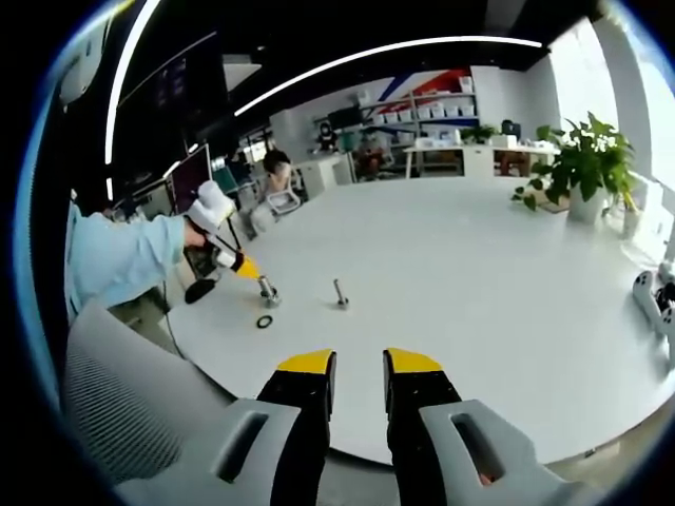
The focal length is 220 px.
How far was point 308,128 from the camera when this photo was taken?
19.069ft

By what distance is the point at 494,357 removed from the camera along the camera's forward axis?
0.227 m

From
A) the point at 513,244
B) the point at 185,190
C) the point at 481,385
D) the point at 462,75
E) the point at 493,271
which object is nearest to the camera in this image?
the point at 481,385

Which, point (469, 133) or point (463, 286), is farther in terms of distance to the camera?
point (469, 133)

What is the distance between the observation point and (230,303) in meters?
0.467

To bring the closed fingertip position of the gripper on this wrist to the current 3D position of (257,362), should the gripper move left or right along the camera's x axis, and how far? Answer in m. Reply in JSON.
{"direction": "left", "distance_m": 0.164}

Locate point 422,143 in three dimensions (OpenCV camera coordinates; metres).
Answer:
(1.033, -1.595, 2.911)

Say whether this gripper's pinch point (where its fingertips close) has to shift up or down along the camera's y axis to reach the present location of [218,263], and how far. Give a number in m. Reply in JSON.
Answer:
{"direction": "up", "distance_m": 0.035}

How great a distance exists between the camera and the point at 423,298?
0.362 meters

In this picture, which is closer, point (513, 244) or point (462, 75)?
point (513, 244)

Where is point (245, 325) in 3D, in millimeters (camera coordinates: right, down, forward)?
(-212, 146, 389)

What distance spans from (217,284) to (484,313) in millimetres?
656

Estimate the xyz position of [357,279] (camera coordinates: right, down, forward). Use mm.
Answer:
(10, 58, 454)

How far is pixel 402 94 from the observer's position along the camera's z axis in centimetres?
452.8

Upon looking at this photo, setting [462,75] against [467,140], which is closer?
[467,140]

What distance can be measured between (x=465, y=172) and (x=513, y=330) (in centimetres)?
285.5

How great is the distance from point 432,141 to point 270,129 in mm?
5386

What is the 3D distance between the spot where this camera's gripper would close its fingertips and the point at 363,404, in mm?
161

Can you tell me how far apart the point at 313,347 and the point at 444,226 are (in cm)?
46.1

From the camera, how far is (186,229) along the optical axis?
0.304m

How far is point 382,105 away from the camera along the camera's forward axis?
15.850 feet

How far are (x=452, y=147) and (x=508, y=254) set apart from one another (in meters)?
2.737

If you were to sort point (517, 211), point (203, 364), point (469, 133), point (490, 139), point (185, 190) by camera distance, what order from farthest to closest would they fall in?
point (469, 133)
point (490, 139)
point (185, 190)
point (517, 211)
point (203, 364)

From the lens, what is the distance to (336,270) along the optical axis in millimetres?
501

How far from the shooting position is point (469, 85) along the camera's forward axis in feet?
11.497

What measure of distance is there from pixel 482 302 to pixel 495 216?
37.6 centimetres

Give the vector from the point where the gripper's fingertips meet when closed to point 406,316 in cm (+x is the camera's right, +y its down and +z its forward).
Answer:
(7.5, 4.8, 20.9)
